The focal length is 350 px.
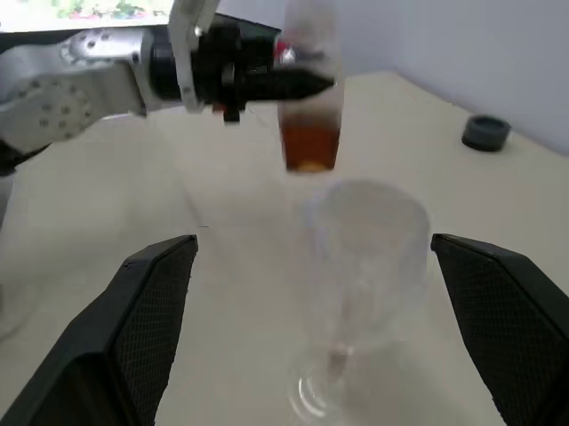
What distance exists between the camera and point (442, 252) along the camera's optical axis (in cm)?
10.1

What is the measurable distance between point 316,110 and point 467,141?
1.209 feet

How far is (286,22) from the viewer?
26.0 cm

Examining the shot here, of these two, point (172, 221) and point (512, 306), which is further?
point (172, 221)

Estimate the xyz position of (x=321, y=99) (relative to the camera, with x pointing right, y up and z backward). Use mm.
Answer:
(33, 92, -281)

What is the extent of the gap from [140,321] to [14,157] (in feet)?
0.952

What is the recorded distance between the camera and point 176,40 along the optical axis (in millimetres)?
227

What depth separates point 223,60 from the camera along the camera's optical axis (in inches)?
9.90

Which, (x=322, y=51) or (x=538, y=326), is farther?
(x=322, y=51)

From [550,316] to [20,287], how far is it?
0.413 metres

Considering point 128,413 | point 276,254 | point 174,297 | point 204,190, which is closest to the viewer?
point 128,413

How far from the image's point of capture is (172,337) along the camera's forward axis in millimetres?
80

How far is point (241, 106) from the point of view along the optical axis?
0.265 metres

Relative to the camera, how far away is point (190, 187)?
0.459 meters

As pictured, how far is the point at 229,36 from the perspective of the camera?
0.254 m

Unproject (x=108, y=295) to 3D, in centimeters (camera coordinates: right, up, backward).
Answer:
(-3.3, -1.6, -6.6)

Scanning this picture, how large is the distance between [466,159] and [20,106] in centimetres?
53.3
